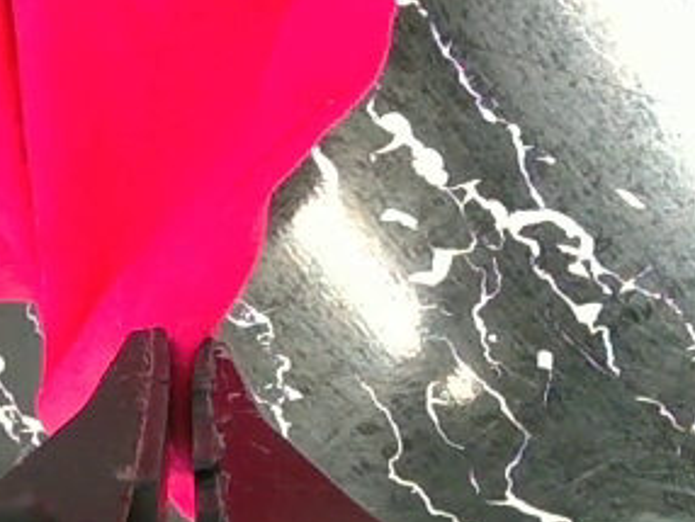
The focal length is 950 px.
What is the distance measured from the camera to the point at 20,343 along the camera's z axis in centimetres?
32.9

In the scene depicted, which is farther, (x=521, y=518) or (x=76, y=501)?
(x=521, y=518)

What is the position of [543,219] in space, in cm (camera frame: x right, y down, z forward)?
(5.9, -1.3, 30.7)

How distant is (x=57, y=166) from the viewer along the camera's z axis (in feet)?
0.89

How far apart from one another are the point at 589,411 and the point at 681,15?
0.13 meters

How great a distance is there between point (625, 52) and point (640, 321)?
0.09m

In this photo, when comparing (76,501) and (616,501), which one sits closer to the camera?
(76,501)

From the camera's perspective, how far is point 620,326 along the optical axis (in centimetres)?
32.0

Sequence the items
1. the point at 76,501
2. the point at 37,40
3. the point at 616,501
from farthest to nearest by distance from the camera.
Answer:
the point at 616,501 → the point at 37,40 → the point at 76,501

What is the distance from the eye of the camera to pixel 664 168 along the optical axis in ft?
0.99

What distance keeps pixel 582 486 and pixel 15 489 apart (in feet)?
0.94

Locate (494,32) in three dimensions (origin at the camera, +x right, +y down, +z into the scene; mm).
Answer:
(42, -67, 286)

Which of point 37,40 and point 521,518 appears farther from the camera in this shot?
point 521,518

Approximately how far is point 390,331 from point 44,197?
0.12 meters

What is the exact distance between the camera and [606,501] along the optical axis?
13.57 inches

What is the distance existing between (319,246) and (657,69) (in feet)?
0.37

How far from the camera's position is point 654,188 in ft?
0.99

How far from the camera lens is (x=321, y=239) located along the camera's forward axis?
1.022 feet

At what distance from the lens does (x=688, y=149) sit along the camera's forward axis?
0.30m

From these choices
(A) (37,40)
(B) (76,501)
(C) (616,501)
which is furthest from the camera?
(C) (616,501)

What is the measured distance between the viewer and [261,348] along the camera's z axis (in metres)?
0.33

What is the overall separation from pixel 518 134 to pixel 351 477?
221mm

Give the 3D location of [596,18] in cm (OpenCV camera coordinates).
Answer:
(7.0, -7.0, 28.4)
